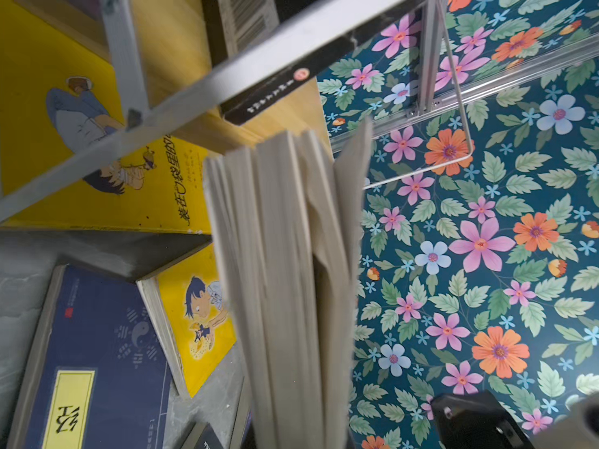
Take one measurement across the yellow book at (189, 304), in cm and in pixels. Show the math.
Physical size ~ 14.4 cm
Opposite edges: (173, 261), (213, 369)
Size in pixels = sqrt((213 - 173)**2 + (369 - 261)**2) = 115 px
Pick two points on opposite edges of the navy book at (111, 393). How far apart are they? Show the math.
Physical size ~ 13.1 cm
Opposite edges: (24, 373), (166, 407)
Size in pixels = sqrt((166 - 24)**2 + (407 - 373)**2) = 146 px
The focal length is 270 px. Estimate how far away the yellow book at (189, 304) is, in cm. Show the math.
Depth = focal length * physical size / size in pixels = 270 * 14.4 / 115 = 33.8 cm
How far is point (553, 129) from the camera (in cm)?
65.4
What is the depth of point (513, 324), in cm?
68.4
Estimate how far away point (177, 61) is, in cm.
10.7
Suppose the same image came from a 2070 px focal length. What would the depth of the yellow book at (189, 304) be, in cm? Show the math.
Depth = focal length * physical size / size in pixels = 2070 * 14.4 / 115 = 259.2 cm
